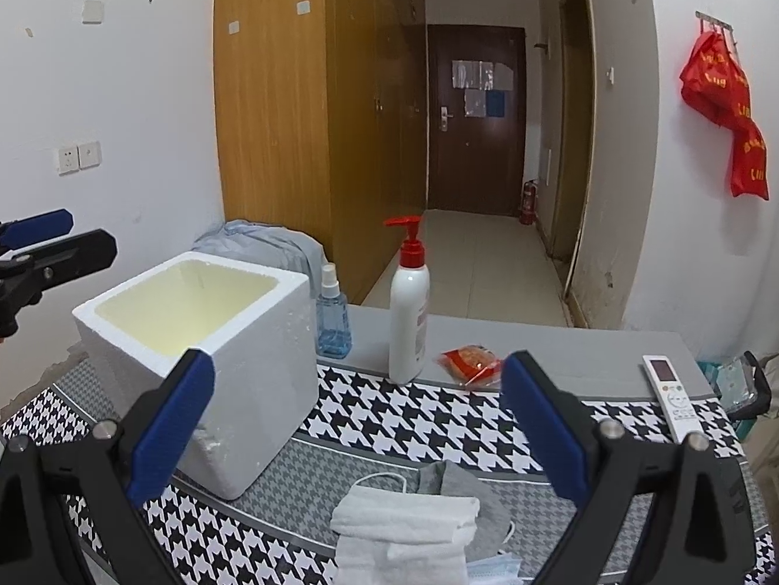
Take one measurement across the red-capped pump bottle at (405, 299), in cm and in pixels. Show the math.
Actual span ≈ 4.4 cm
Opposite edges: (389, 300), (429, 299)
Span in the image = √((429 - 389)² + (300 - 299)²) = 40 px
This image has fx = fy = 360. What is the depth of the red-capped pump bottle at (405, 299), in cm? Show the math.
Distance from the camera = focal length × actual span / span in the image = 360 × 4.4 / 40 = 39.6 cm
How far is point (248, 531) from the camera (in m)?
0.230
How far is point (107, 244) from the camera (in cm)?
13.8
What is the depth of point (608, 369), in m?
0.389
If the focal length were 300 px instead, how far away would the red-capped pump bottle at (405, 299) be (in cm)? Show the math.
Distance from the camera = focal length × actual span / span in the image = 300 × 4.4 / 40 = 33.0 cm
